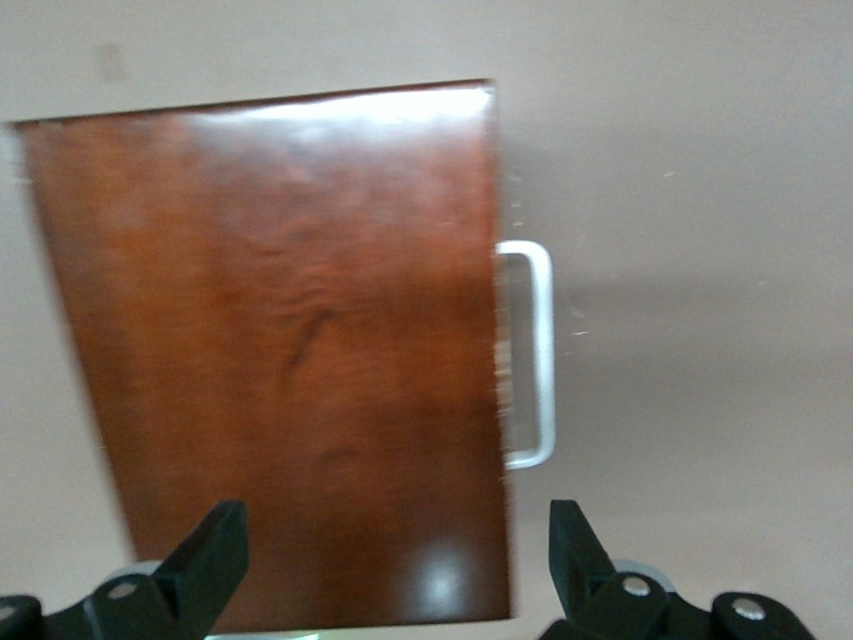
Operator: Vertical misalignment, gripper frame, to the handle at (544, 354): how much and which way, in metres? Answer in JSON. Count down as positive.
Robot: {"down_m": -0.003}
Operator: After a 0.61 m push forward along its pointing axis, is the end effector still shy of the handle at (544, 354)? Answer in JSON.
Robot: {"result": false}
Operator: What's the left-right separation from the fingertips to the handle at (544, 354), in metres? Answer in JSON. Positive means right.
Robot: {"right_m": 0.124}
